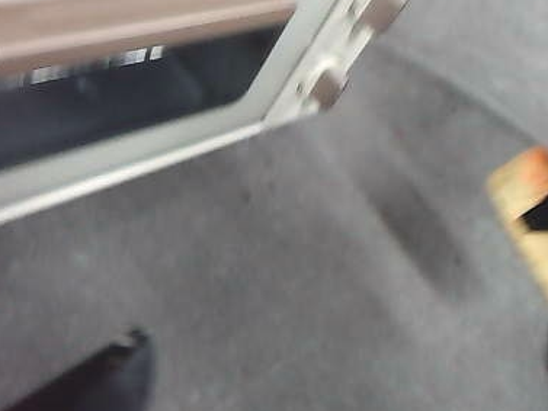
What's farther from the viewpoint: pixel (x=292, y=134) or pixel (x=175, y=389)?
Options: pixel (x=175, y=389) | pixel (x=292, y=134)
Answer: pixel (x=292, y=134)
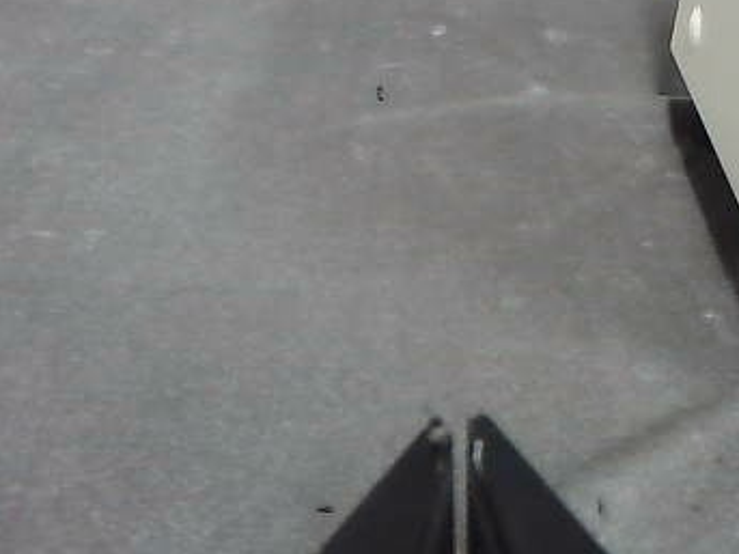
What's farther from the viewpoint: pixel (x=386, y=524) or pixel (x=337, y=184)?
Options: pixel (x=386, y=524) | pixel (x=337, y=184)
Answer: pixel (x=337, y=184)
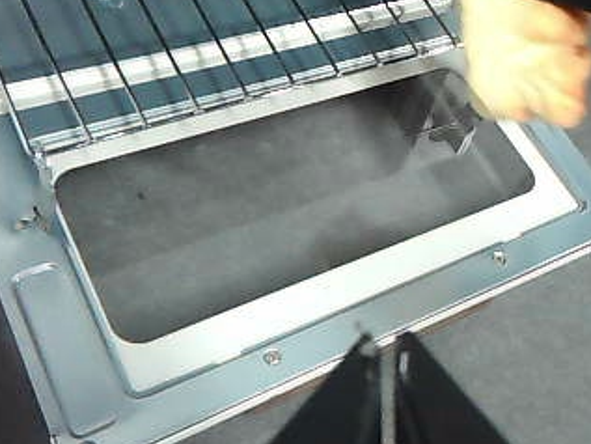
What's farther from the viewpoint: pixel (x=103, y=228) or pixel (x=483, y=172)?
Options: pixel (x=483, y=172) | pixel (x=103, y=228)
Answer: pixel (x=483, y=172)
